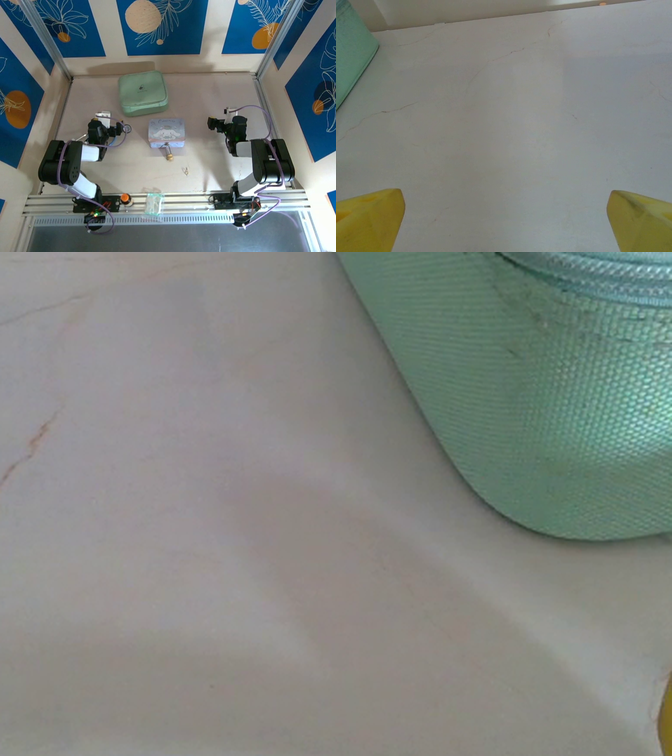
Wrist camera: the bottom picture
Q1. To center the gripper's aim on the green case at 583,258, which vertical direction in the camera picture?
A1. up

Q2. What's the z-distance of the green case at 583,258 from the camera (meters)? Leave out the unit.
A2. 0.128

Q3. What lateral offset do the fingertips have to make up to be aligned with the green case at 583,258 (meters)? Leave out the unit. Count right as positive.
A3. 0.050

